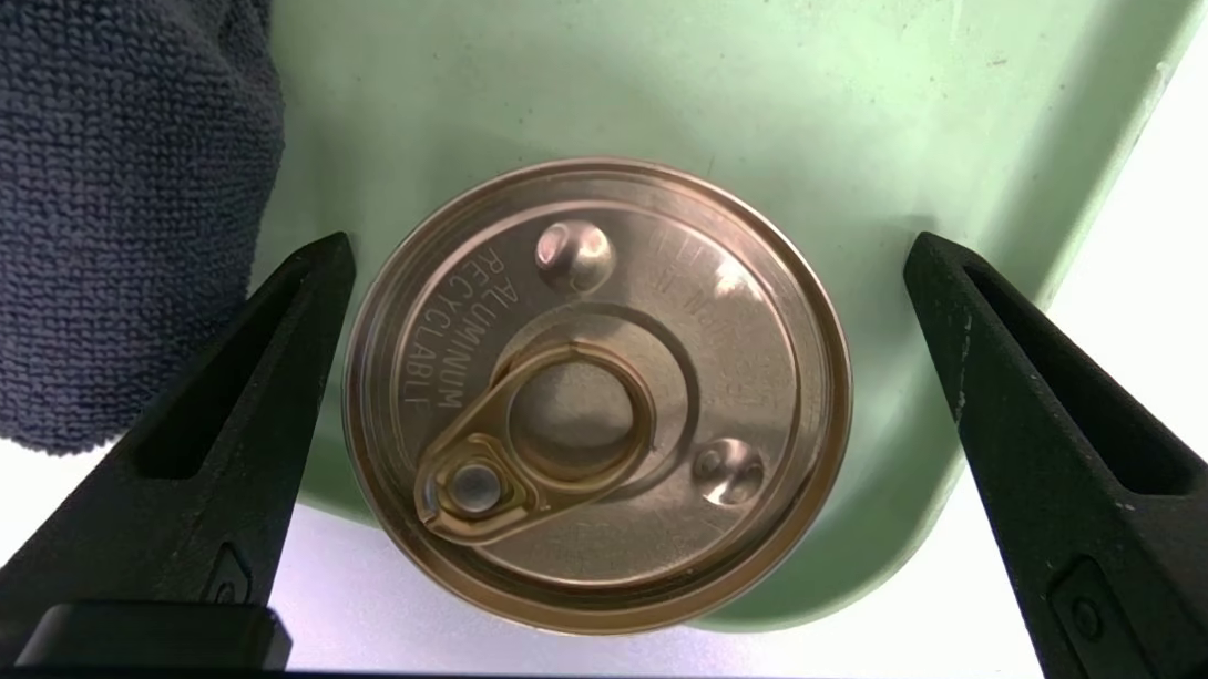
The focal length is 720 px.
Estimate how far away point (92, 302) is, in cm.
8.7
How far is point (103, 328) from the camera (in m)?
0.089
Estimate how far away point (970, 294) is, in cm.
10.5
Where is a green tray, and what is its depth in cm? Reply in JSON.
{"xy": [890, 57], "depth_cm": 12.3}
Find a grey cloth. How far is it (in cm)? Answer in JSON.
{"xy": [67, 99], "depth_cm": 7.7}
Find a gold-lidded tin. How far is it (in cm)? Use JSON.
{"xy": [599, 376], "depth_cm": 10.4}
